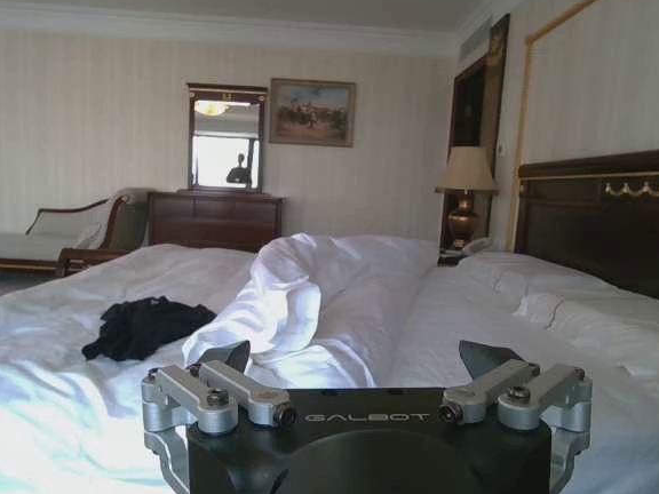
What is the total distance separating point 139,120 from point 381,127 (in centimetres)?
226.4

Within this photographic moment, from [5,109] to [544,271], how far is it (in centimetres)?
467.8

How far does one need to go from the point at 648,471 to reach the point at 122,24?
4.716 m

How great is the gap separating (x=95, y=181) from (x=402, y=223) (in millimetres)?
2939

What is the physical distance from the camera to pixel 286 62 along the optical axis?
415.4cm

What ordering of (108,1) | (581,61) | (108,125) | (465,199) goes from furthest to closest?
(108,125) > (108,1) > (465,199) > (581,61)

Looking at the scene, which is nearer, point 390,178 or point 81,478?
point 81,478

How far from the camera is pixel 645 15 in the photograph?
5.856 ft

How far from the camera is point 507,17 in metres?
3.079

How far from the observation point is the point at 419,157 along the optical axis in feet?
14.149

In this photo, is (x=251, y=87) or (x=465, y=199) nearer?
(x=465, y=199)

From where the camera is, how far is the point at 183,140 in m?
4.209

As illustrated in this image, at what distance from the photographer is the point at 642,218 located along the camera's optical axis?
5.535 ft

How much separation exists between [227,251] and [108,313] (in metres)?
1.218

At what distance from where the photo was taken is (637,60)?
5.947ft

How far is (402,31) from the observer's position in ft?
13.587

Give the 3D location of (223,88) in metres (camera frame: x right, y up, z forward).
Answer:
(-0.962, 1.443, 4.095)

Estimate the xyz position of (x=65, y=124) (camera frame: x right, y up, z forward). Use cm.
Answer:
(-244.3, 114.0, 414.8)

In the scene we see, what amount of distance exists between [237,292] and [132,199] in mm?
2499

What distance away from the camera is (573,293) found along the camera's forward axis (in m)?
1.517

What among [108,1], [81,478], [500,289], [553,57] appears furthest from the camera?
[108,1]

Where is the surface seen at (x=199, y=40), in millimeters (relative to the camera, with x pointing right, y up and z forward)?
(-1185, 1886, 4096)

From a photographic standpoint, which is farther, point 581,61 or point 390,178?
point 390,178
